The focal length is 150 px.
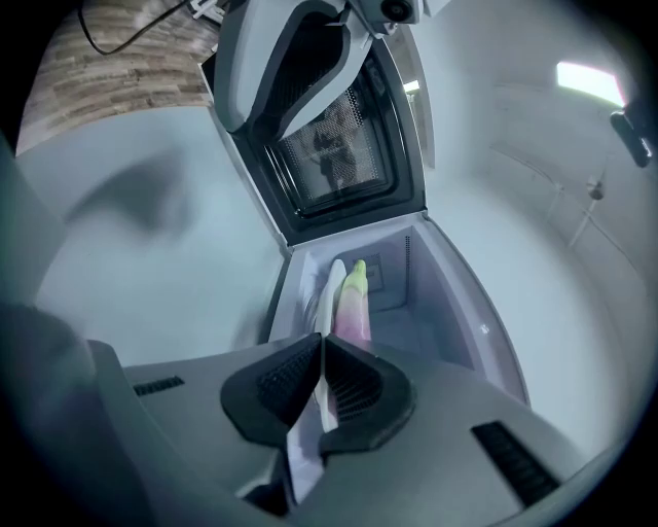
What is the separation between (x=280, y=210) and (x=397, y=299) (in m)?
0.351

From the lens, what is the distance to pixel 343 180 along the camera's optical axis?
21.6cm

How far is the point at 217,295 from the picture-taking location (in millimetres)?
144

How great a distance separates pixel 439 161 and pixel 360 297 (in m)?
2.796

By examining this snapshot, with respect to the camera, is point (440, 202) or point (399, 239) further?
point (440, 202)

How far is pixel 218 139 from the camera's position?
0.555ft

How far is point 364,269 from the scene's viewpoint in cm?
18.8

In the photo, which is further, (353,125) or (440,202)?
(440,202)

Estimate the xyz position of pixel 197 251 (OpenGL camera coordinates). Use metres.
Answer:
(-0.131, 0.008, -0.132)

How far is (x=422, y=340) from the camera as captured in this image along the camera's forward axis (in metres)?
0.299

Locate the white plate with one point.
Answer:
(331, 283)

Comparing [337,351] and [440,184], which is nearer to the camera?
[337,351]

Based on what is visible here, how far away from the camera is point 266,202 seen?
0.766ft

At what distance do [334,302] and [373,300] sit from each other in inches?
11.16

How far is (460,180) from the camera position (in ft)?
5.820

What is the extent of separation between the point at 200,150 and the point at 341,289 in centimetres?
24.9

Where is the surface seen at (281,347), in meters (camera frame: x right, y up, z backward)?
(-0.027, -0.054, -0.085)

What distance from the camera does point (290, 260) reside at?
28.5 cm
